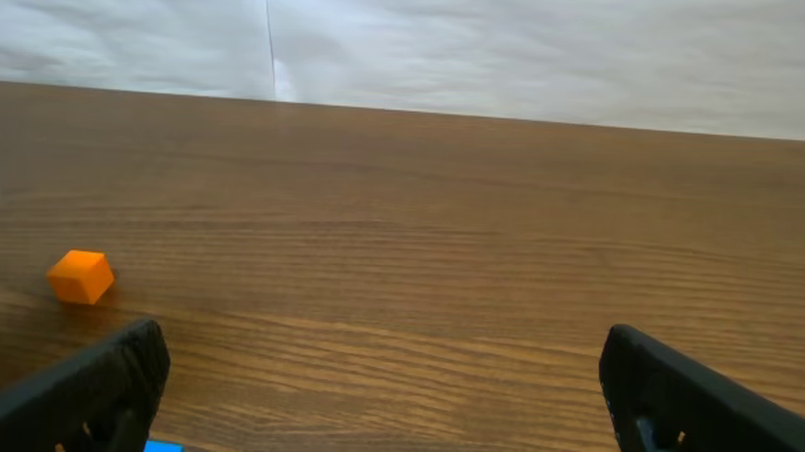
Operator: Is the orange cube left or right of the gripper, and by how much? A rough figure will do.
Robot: Something like 21 cm left.
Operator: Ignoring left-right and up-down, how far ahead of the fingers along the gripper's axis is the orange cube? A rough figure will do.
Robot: About 18 cm.
